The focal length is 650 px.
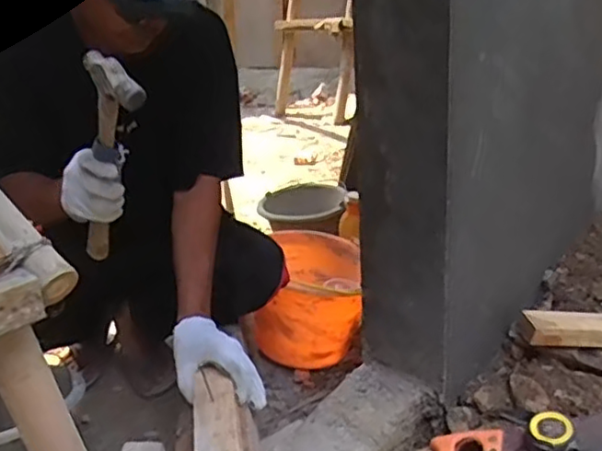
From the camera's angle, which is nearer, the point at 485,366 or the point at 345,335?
the point at 485,366

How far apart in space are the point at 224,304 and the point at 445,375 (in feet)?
1.237

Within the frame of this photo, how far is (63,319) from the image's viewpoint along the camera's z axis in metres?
1.363

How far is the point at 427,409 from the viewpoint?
1022mm

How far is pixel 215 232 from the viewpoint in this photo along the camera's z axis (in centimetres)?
106.7

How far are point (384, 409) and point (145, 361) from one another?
525mm

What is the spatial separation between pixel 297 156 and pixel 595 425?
5.696 feet

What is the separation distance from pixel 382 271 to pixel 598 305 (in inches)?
20.96

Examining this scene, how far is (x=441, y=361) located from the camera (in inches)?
39.19

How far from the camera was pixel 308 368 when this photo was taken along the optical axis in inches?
51.53

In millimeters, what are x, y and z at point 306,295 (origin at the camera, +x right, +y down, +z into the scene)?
(10, 133, 1222)

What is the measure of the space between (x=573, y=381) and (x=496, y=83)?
51.7 centimetres

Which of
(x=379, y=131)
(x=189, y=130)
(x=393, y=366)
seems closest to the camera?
(x=379, y=131)

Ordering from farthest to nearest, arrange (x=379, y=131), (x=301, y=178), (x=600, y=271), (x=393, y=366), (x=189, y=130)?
(x=301, y=178) > (x=600, y=271) > (x=189, y=130) > (x=393, y=366) > (x=379, y=131)

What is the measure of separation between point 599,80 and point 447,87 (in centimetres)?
71.9

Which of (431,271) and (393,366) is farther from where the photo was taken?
(393,366)

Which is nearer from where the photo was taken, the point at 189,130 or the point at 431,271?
the point at 431,271

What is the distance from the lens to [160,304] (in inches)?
49.93

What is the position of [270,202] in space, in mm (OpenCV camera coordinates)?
(-84, -64, 1753)

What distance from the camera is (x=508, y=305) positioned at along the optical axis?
1.163m

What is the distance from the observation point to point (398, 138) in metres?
0.899

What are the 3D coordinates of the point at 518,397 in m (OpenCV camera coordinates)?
(0.347, 0.273, 1.028)

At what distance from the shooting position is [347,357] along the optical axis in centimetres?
133.1
